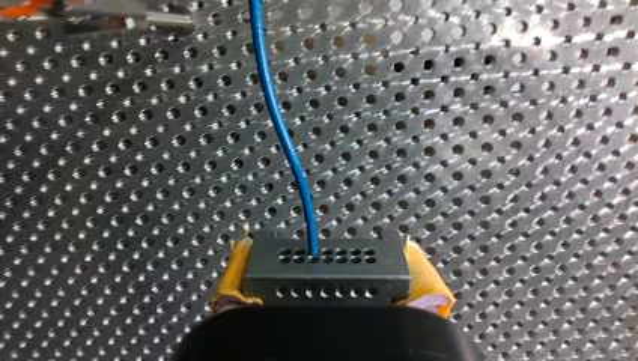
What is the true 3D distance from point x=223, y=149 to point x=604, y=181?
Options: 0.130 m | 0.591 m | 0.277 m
0.277 m
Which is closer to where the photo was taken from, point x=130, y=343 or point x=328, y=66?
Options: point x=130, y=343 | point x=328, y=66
point x=328, y=66
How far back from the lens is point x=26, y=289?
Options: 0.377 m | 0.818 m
0.377 m
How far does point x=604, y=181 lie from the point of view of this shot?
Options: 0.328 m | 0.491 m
0.328 m
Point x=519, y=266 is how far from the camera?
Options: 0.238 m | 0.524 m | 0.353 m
0.353 m
